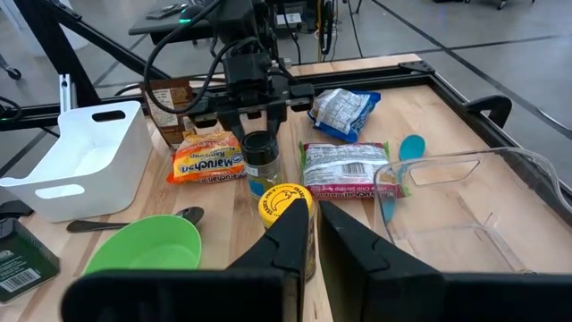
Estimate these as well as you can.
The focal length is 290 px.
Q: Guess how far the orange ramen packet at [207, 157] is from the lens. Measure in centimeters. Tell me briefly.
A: The camera is 44.8 centimeters from the orange ramen packet at [207, 157].
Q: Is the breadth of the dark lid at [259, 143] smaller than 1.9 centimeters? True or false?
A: false
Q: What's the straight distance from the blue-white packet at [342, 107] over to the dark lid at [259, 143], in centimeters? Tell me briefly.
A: About 21.7 centimeters.
